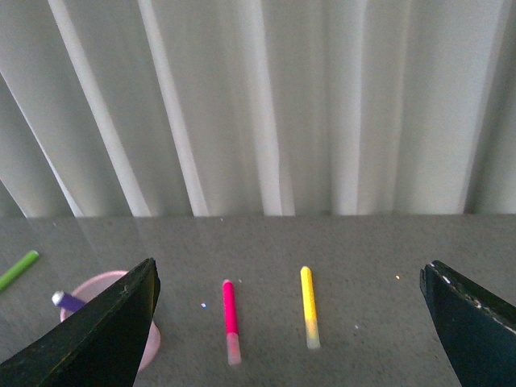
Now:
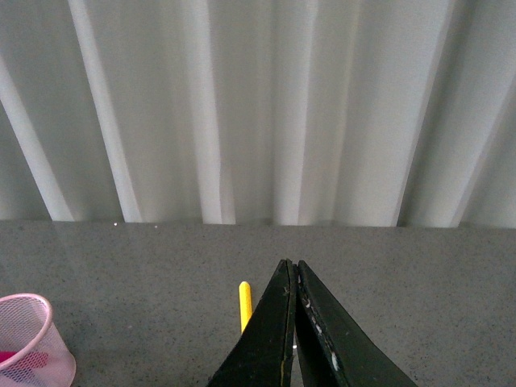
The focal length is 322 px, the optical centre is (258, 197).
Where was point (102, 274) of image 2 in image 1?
[177, 261]
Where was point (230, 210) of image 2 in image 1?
[289, 203]
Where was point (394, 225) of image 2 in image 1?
[460, 212]
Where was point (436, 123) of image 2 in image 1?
[504, 102]
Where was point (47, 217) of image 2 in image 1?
[130, 213]
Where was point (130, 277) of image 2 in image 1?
[201, 263]
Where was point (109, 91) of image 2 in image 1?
[178, 97]
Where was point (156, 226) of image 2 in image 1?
[221, 219]
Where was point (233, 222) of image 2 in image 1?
[292, 213]
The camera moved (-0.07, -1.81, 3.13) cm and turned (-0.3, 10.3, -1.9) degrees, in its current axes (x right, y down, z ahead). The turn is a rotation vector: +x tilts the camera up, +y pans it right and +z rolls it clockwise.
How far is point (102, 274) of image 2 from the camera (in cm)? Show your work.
Same point in image 1: (177, 261)
Lens distortion: small
Without the rotation = (177, 261) rotated by (0.3, -10.3, 1.9) degrees = (110, 259)
Parallax in y = 259 − 274 = -15 px
Pixels from centre = 259 − 197 = 62 px
Depth = (focal length × move down − pixels from centre × move ahead) ÷ parallax = (322 × (-1.81) − 62 × 3.13) ÷ (-15) = (-582.82 − 194.06) ÷ (-15) = -776.88 ÷ (-15) = 51.8 cm
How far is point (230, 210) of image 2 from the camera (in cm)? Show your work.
Same point in image 1: (289, 203)
Lens distortion: small
Without the rotation = (289, 203) rotated by (0.3, -10.3, 1.9) degrees = (231, 201)
Parallax in y = 201 − 210 = -9 px, too small to triangulate
Depth by eye ≈ 61.9 cm
